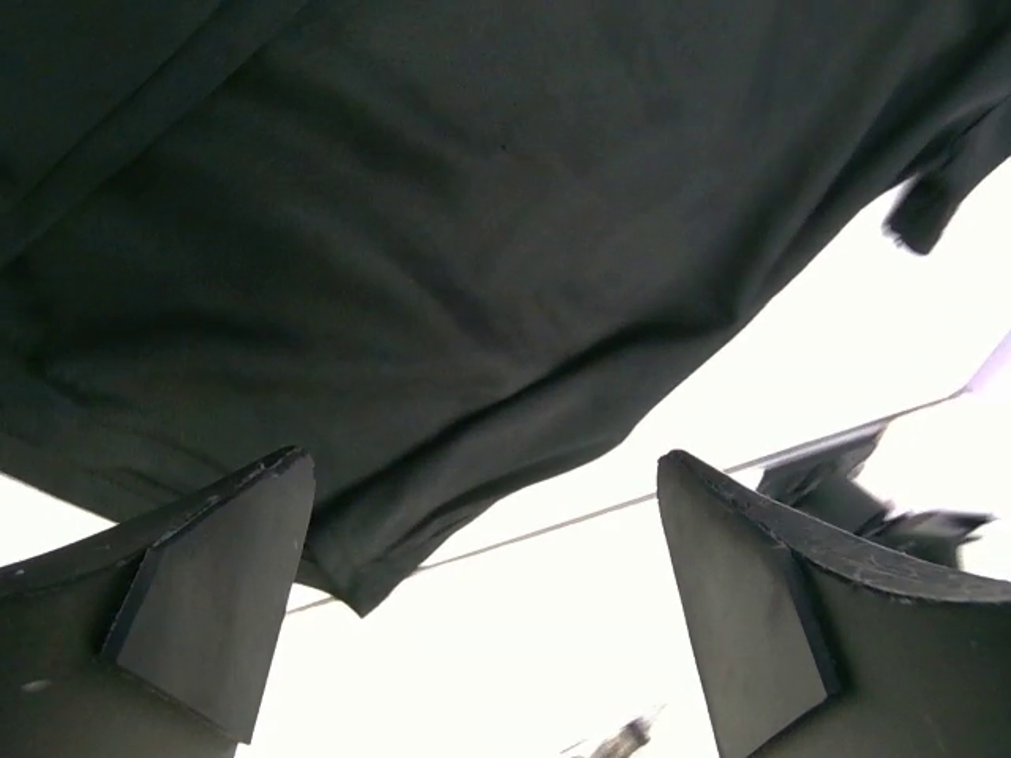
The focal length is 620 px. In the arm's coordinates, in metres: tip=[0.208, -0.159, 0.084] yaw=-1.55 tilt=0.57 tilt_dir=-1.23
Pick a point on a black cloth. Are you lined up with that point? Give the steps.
Black cloth: at (422, 243)
Spot straight below the gripper: (370, 308)
Gap right in the image ≈ 0.019 m
Gap up in the image ≈ 0.017 m
Image right, in the arm's axes = (cos(yaw), sin(yaw)) = (cos(-1.55), sin(-1.55)) = (0.021, -1.000)
Image up, in the arm's axes = (-sin(yaw), cos(yaw)) = (1.000, 0.021)
Move = gap right · image right + gap up · image up = 0.019 · (0.021, -1.000) + 0.017 · (1.000, 0.021) = (0.017, -0.019) m
Goal = tip + move = (0.208, -0.159) + (0.017, -0.019) = (0.225, -0.178) m
Distance to move = √(0.017² + (-0.019)²) = 0.025 m
Lined up (within 0.02 m)? 0.025 ≥ 0.02, so no
